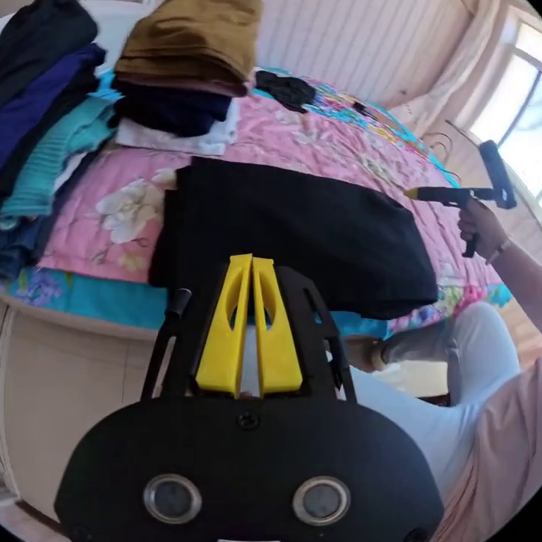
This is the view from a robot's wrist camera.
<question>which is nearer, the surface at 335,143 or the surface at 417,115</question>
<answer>the surface at 335,143</answer>
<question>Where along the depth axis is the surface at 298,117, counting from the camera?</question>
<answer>about 63.2 cm</answer>
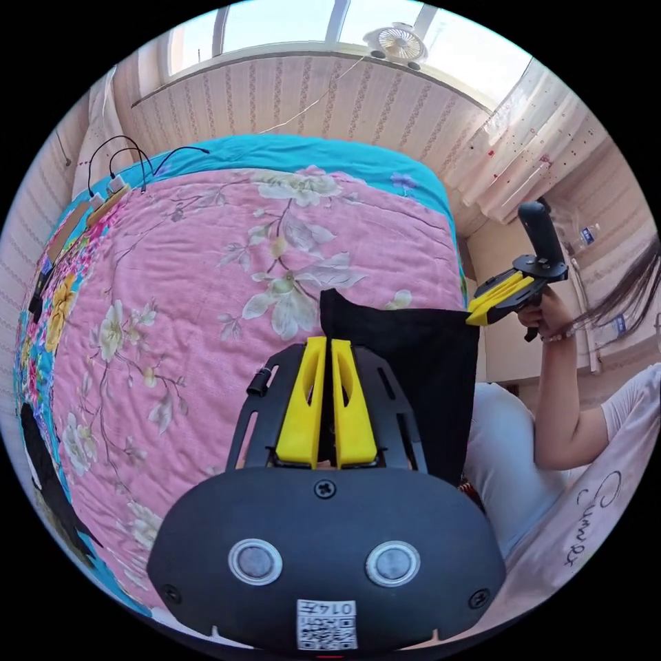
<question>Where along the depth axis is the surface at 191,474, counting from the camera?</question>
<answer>about 18.2 cm</answer>
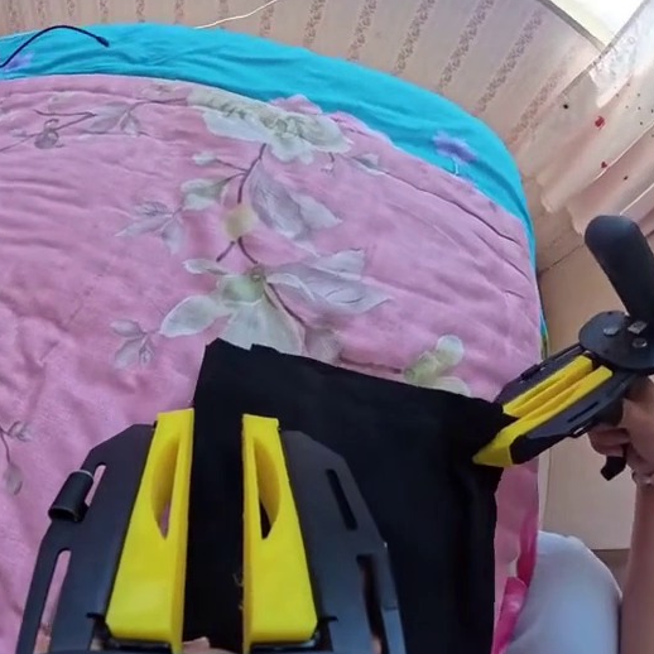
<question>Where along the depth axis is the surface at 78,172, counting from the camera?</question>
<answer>about 28.9 cm</answer>
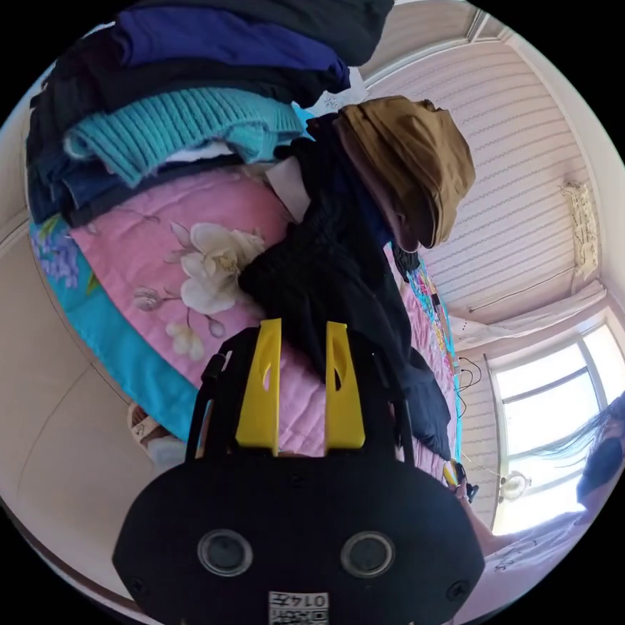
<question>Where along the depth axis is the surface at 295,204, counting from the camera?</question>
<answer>about 29.9 cm</answer>
